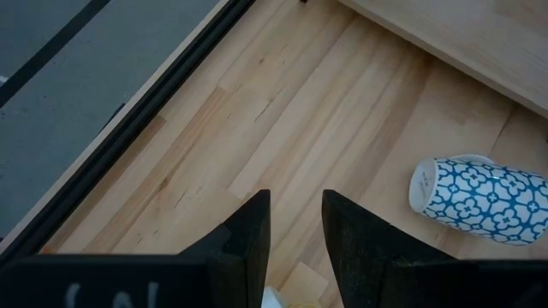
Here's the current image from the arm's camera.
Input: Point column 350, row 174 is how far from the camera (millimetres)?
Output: roughly 350 mm
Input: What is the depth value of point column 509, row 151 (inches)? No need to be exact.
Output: roughly 14 in
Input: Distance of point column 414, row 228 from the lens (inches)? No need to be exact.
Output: roughly 13 in
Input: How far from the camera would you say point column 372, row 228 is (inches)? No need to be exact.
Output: roughly 3 in
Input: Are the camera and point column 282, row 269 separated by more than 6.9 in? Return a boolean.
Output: true
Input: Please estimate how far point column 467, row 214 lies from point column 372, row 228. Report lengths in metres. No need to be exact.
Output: roughly 0.27 m
